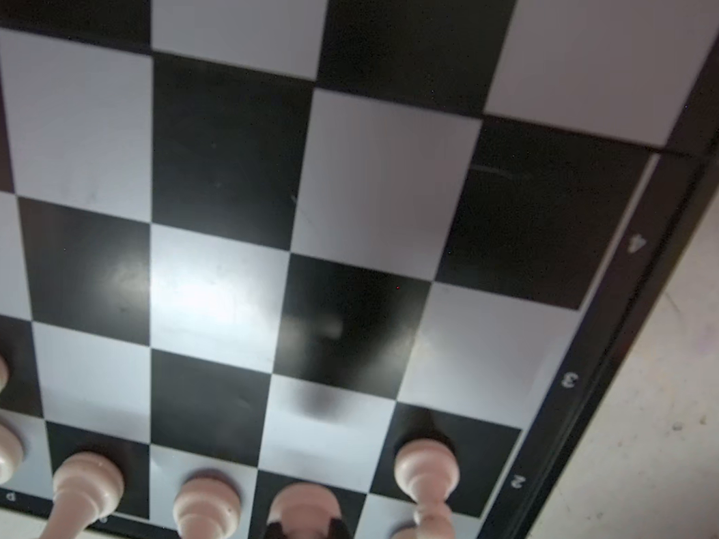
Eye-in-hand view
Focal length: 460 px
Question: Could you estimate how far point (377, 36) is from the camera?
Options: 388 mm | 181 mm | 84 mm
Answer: 84 mm

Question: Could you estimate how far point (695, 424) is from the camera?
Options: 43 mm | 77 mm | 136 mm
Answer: 136 mm

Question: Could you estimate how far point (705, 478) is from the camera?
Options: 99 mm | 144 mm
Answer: 144 mm

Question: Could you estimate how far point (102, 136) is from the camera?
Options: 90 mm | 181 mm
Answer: 90 mm

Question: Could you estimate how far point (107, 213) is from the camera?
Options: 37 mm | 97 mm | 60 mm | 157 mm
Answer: 97 mm

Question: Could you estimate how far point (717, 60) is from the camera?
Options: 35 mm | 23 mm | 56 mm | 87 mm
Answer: 87 mm

